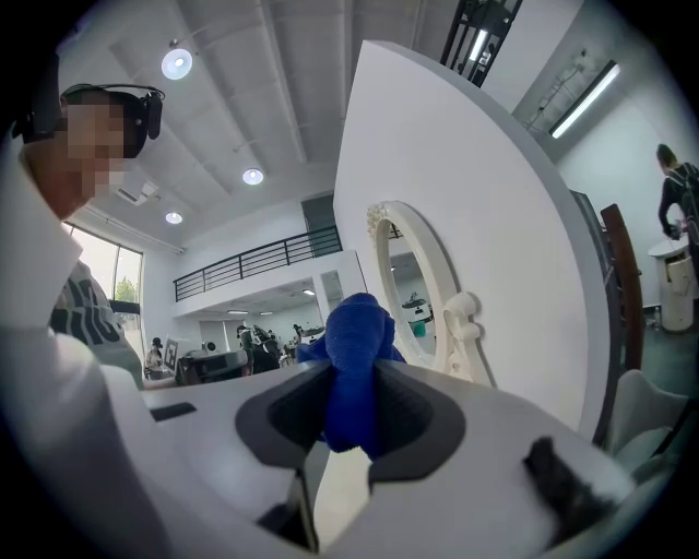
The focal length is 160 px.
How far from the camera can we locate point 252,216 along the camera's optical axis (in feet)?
14.743

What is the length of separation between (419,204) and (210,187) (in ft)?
20.491

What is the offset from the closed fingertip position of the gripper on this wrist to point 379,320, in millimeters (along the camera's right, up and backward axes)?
(25, 25, -2)

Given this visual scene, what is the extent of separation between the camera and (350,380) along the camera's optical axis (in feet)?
0.281

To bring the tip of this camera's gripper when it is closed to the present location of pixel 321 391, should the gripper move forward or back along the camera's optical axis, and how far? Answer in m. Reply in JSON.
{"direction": "back", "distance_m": 0.023}

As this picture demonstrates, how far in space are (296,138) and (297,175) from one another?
1.209 meters

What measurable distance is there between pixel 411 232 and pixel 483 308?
0.250 metres

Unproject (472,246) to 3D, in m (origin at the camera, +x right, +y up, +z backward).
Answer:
(0.218, 0.059, -0.258)

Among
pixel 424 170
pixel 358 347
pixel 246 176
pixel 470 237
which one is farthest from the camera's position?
pixel 246 176

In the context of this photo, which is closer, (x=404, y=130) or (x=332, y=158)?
(x=404, y=130)

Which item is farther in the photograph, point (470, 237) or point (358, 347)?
point (470, 237)

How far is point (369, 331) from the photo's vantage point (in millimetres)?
102

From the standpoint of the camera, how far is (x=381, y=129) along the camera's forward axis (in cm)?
40.5

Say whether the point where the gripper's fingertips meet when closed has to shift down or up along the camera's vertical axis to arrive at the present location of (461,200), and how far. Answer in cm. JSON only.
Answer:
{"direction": "up", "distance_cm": 19.6}

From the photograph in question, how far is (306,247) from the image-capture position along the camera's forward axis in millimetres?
4390

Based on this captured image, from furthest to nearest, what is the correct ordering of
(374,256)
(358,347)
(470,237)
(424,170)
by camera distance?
(374,256) > (424,170) > (470,237) > (358,347)

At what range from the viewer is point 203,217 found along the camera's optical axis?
14.309 feet

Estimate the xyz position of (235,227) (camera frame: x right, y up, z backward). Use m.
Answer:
(-3.720, 1.623, -4.444)

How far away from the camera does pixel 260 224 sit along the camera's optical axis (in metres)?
4.474

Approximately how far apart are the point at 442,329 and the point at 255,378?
409mm

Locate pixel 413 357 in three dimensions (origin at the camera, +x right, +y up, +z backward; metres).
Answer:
(0.262, -0.341, -0.646)

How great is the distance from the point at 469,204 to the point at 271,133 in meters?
5.360

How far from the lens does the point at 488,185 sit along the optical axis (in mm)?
189

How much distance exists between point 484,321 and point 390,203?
16.59 inches

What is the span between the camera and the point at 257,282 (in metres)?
4.130

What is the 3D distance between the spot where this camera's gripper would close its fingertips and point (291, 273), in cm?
434.6

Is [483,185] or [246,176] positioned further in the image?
[246,176]
